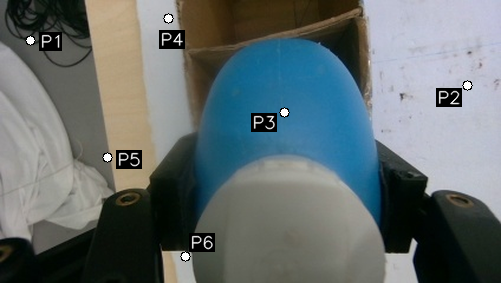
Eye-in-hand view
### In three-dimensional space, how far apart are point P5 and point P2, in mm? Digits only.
1190

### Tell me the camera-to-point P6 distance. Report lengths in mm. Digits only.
343

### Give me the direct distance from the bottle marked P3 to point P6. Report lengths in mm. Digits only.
331

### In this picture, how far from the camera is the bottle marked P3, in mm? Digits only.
72

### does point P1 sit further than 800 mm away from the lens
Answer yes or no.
yes

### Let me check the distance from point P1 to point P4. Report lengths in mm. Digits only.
1203

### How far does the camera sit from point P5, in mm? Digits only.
1096

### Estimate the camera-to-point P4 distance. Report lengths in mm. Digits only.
326

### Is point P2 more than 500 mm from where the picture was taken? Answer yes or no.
no

